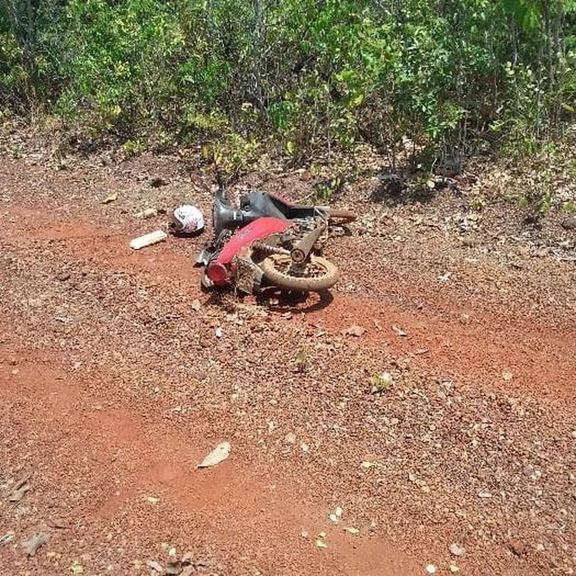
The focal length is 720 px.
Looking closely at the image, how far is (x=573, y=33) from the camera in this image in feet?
27.6

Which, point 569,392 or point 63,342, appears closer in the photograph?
point 569,392

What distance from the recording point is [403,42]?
7301 mm

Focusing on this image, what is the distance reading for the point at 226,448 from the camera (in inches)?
162

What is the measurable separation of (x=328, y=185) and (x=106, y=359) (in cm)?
346

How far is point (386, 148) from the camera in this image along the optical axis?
785 centimetres

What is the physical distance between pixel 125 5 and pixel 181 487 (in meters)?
8.47

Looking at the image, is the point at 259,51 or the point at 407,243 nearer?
the point at 407,243

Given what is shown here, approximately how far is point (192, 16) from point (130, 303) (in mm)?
5214

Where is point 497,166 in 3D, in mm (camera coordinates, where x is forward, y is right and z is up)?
(7293, 2124, 1232)

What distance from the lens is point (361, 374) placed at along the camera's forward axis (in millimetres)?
4605

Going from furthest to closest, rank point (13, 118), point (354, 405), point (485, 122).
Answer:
point (13, 118) > point (485, 122) > point (354, 405)

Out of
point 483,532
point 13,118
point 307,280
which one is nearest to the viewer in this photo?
point 483,532

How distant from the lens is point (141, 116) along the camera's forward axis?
9.81 metres

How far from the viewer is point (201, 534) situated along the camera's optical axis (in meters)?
3.57

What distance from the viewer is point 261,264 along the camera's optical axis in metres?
5.41

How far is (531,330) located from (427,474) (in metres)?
1.70

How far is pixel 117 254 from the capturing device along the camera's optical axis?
21.9 ft

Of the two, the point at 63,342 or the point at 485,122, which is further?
the point at 485,122

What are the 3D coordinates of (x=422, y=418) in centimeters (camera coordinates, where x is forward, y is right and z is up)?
(420, 79, -76)

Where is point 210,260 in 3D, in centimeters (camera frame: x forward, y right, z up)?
(591, -64, 23)

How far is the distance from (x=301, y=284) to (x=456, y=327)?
3.80 feet

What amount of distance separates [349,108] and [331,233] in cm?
196
